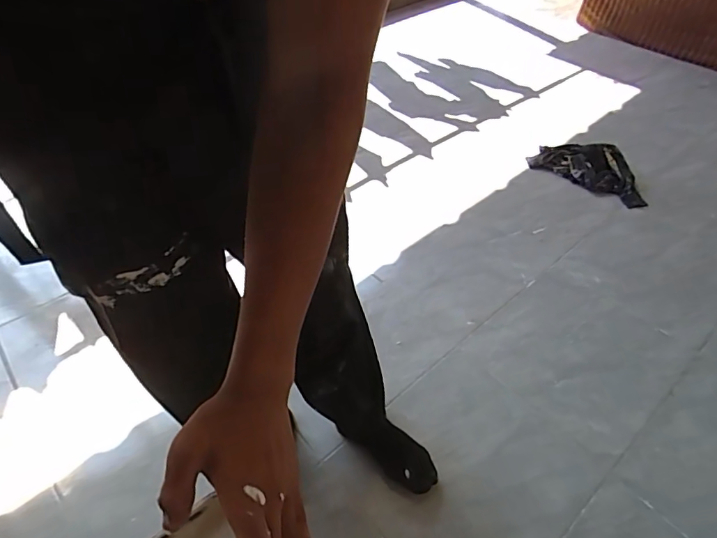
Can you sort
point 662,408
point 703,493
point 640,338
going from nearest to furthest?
point 703,493, point 662,408, point 640,338

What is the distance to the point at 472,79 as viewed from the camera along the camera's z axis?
1974 millimetres

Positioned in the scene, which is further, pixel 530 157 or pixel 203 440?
pixel 530 157

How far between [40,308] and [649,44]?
2.738 meters

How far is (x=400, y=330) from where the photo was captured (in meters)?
1.074

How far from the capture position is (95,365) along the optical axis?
3.590ft

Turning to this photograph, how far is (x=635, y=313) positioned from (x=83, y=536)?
1245 mm

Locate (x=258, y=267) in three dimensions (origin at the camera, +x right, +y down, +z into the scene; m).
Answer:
(-0.078, -0.001, 0.372)

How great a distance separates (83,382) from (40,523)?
27.6 cm

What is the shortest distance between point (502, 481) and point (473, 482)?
5.4cm

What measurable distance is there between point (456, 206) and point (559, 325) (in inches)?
20.45

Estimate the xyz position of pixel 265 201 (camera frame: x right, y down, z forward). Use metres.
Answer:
(-0.070, -0.052, 0.361)

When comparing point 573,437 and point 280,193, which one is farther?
point 573,437

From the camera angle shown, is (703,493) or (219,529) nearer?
(219,529)

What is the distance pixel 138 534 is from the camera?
0.845 meters

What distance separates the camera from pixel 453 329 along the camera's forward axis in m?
1.083

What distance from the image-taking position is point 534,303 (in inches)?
43.76

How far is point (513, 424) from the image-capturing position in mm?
904

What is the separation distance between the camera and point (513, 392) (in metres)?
0.954

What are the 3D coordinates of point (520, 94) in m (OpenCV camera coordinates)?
(0.665, -0.716, 1.823)

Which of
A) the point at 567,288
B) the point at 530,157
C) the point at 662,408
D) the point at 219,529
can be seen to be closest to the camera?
the point at 219,529

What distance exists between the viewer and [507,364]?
1007 mm

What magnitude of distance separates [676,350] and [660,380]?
8.4 centimetres
